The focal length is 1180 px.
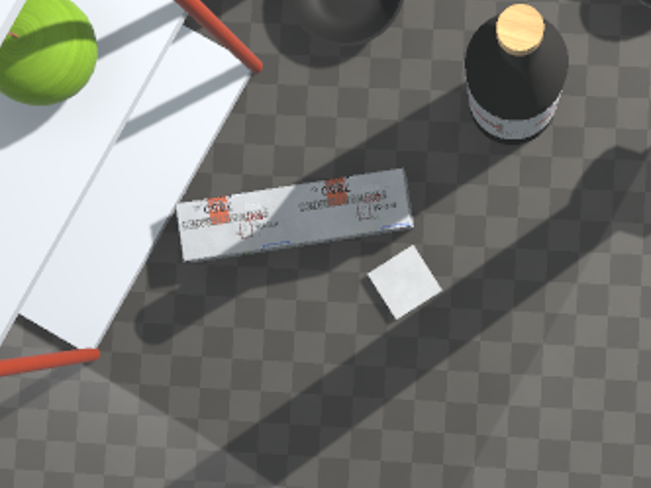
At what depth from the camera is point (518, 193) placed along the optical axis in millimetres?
1041

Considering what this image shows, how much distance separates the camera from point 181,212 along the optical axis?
104.3 cm

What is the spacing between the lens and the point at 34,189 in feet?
2.80

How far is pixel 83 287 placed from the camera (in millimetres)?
1083
